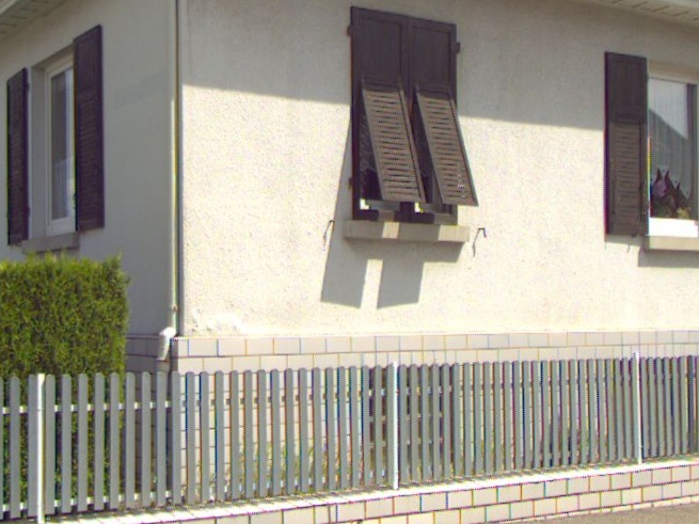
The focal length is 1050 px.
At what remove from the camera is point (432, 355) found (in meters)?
7.92

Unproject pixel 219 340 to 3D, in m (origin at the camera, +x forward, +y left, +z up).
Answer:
(7.71, 0.96, -0.56)

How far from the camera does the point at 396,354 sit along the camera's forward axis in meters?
8.79

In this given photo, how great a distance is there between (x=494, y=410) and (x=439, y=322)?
3.98 ft

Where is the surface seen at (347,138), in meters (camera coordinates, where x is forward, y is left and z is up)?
(8.62, 0.04, 0.96)

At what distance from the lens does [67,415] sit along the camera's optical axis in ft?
20.4

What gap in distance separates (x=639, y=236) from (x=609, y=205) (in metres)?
0.51

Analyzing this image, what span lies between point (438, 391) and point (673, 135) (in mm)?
5161

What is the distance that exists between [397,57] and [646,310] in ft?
12.2

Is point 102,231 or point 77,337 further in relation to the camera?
point 102,231

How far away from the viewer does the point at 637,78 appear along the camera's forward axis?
35.8 ft

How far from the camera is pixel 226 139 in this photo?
7.94 metres

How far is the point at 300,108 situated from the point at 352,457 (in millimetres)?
2634

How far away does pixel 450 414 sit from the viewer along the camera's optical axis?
9.10 metres

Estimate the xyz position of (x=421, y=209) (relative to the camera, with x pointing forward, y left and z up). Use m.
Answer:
(9.10, -0.58, 0.42)

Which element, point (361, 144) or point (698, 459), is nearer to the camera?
point (361, 144)

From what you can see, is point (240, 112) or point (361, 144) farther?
point (361, 144)

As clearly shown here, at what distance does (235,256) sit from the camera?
7947 mm

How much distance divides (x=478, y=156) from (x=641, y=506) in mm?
3117

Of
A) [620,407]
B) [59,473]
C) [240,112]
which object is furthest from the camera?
[620,407]

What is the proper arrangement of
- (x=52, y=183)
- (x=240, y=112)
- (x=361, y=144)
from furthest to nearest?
(x=52, y=183), (x=361, y=144), (x=240, y=112)

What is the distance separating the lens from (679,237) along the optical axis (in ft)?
36.4

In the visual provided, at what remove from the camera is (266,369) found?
6.96 m
